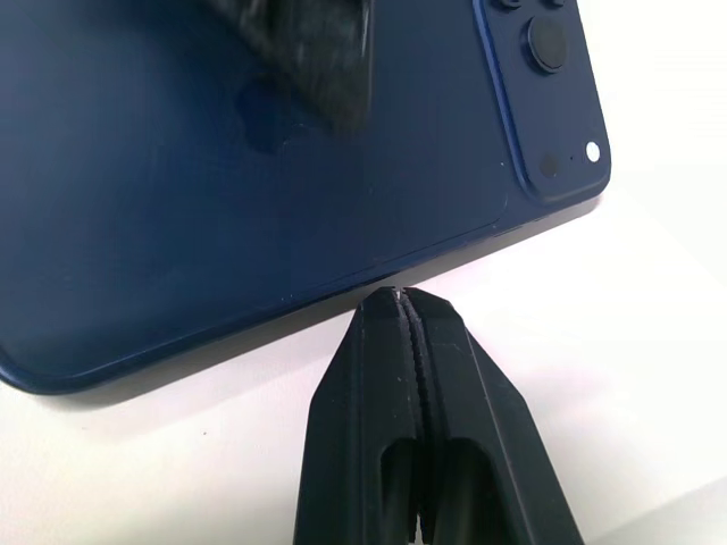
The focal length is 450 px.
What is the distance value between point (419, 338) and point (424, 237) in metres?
0.04

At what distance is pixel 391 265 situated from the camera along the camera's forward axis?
0.10 metres

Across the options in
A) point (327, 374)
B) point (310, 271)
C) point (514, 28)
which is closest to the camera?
point (327, 374)

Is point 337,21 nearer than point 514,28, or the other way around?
point 337,21

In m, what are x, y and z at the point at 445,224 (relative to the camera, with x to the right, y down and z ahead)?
(0.023, -0.012, 0.117)

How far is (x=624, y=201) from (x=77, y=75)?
152 millimetres

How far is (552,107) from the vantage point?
13.4 cm

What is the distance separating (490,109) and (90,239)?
0.344 feet

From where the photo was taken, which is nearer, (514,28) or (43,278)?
(43,278)

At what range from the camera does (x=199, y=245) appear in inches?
3.50

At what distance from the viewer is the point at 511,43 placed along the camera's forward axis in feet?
0.42

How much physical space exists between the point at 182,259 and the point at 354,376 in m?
0.04

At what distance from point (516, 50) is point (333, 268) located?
8.8cm

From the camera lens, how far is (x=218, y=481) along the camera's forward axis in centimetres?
9.4

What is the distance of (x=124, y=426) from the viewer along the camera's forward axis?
0.09 meters

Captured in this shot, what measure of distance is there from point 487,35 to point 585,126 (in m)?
0.04

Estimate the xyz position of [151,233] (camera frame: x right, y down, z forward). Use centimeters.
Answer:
(-4.0, -0.7, 8.6)

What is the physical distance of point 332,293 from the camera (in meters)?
0.10

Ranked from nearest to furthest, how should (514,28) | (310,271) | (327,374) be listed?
(327,374) < (310,271) < (514,28)

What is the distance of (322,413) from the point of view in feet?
0.20

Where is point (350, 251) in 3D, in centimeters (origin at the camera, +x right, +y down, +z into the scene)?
(-0.2, -0.4, 10.0)

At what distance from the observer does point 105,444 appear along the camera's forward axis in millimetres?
88
